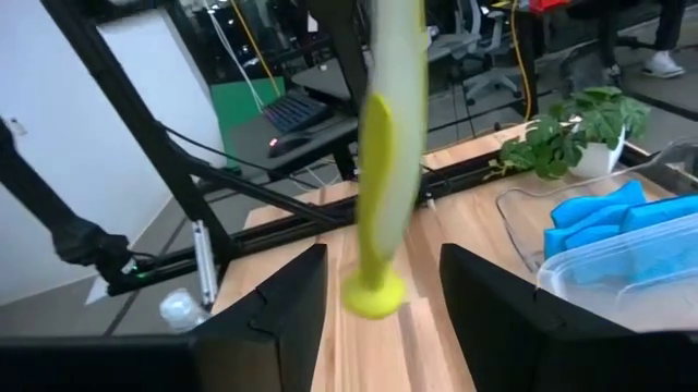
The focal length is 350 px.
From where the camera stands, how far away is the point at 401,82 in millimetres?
110

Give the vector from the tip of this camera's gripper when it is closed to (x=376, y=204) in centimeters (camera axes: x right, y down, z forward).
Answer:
(-0.3, -1.6, 1.4)

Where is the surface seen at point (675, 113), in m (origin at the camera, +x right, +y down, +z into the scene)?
(1.833, -0.472, 2.006)

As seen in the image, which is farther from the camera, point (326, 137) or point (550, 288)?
point (326, 137)

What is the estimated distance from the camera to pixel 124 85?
0.546 metres

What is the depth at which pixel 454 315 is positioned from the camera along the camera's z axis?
93mm

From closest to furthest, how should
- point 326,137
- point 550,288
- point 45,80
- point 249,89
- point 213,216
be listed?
point 550,288 < point 213,216 < point 326,137 < point 45,80 < point 249,89

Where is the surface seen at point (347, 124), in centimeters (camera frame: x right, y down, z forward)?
(-2.4, -19.5, 96.8)

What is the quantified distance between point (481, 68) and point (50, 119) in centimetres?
353.6

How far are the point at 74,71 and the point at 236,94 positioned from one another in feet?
4.066

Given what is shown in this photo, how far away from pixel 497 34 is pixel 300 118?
2.552 m

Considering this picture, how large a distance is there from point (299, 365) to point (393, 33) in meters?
0.095

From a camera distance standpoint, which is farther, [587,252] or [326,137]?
[326,137]

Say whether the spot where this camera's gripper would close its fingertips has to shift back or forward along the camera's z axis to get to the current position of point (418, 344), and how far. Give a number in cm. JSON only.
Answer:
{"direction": "forward", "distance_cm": 31.4}

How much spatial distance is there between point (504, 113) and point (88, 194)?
326.0 cm

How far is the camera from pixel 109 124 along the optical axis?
2.810m

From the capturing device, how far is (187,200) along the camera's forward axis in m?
0.644

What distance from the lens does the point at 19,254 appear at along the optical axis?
102.12 inches

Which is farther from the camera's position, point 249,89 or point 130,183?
point 249,89

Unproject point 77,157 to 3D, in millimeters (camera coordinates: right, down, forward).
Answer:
(-2078, -289, 2609)

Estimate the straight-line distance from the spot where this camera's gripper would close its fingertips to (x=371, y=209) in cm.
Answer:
2.1

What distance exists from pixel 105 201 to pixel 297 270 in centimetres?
330.0

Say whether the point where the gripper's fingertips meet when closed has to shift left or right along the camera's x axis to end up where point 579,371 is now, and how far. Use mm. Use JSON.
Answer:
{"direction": "right", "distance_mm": 21}

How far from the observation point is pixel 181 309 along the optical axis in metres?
0.366

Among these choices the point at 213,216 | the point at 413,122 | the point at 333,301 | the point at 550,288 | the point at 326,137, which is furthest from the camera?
the point at 326,137

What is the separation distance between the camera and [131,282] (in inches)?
28.96

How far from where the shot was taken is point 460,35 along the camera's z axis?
1.121 m
